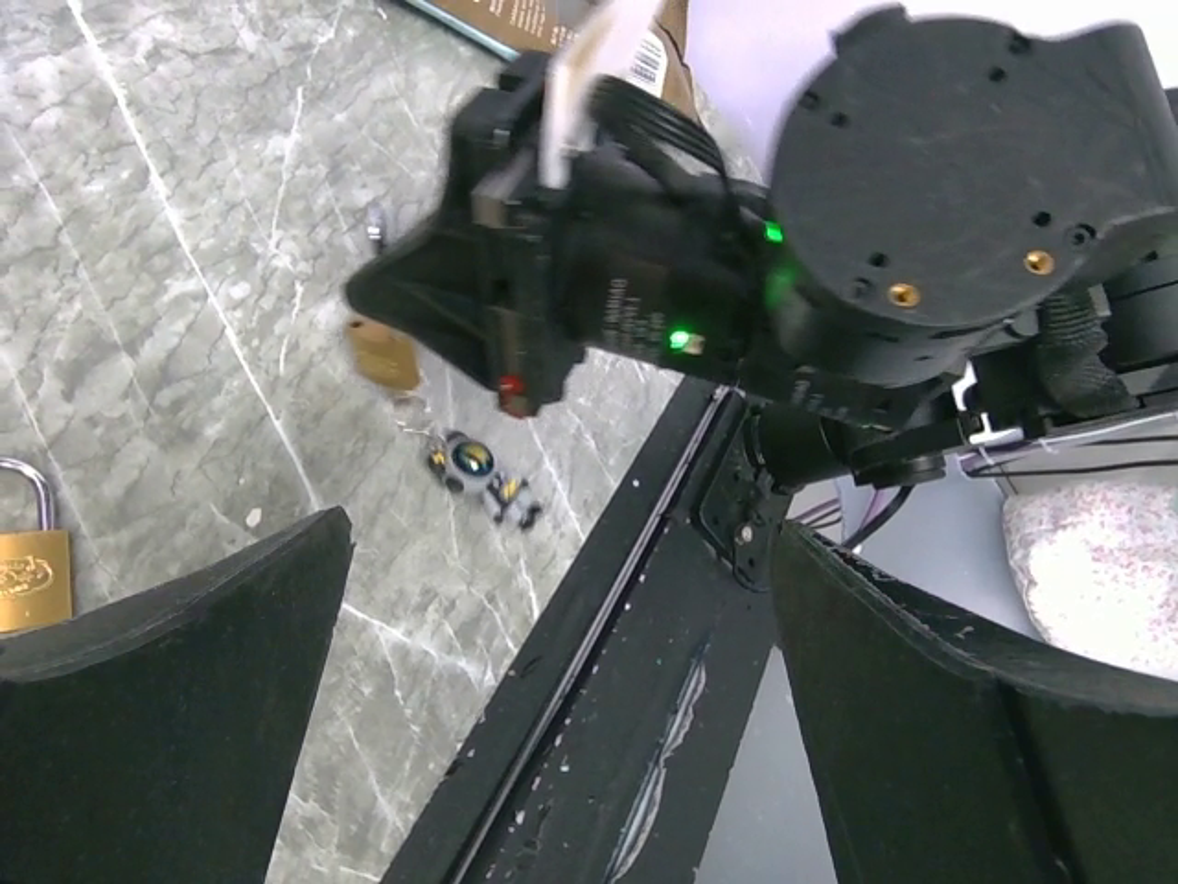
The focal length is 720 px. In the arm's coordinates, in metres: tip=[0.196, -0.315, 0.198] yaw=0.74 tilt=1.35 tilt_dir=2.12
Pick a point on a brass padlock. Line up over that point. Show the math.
Brass padlock: at (34, 557)
Where the gripper would land: (274, 631)
Offset right in the image ≈ -0.083 m
Offset up in the image ≈ 0.013 m
Image right, in the arm's axes = (cos(yaw), sin(yaw)) = (cos(0.74), sin(0.74)) = (0.738, 0.674)
Image up, in the arm's axes = (-sin(yaw), cos(yaw)) = (-0.674, 0.738)
Move = offset right × image right + offset up × image up = -0.083 × (0.738, 0.674) + 0.013 × (-0.674, 0.738) = (-0.070, -0.046) m
New position = tip + move = (0.196, -0.315) + (-0.070, -0.046) = (0.126, -0.361) m
Length of the move = √((-0.070)² + (-0.046)²) = 0.084 m
Already lined up (within 0.02 m)? 0.084 ≥ 0.02, so no
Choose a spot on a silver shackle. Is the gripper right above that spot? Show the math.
Silver shackle: at (46, 514)
Where the gripper would land: (274, 631)
Offset right in the image ≈ -0.083 m
Offset up in the image ≈ 0.030 m
Image right, in the arm's axes = (cos(yaw), sin(yaw)) = (cos(0.74), sin(0.74)) = (0.738, 0.674)
Image up, in the arm's axes = (-sin(yaw), cos(yaw)) = (-0.674, 0.738)
Move = offset right × image right + offset up × image up = -0.083 × (0.738, 0.674) + 0.030 × (-0.674, 0.738) = (-0.081, -0.034) m
New position = tip + move = (0.196, -0.315) + (-0.081, -0.034) = (0.115, -0.349) m
Length of the move = √((-0.081)² + (-0.034)²) = 0.088 m
Lined up (within 0.02 m)? 0.088 ≥ 0.02, so no
